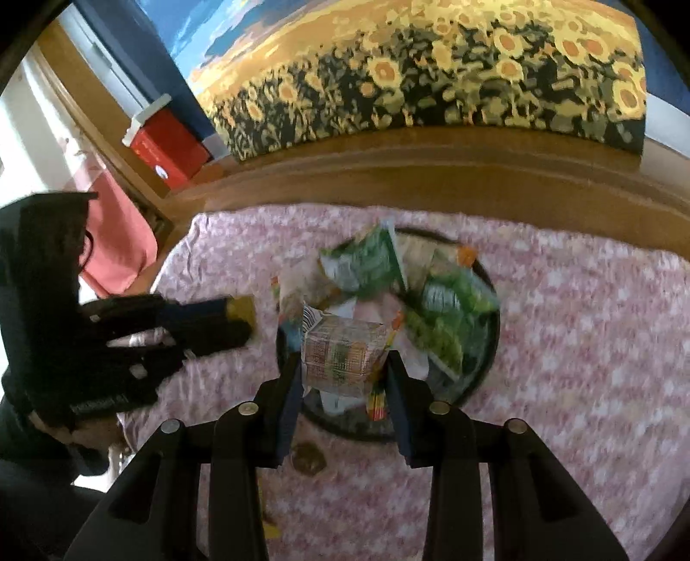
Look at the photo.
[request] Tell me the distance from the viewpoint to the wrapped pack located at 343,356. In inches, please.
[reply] 4.0 inches.
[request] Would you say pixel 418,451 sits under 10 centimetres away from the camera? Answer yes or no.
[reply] Yes.
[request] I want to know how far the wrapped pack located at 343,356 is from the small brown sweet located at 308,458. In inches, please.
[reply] 4.8 inches.
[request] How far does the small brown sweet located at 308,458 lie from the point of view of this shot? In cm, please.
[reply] 16.8 centimetres.
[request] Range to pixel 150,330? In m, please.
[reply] 0.154 metres.
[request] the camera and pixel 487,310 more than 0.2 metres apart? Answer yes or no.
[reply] No.
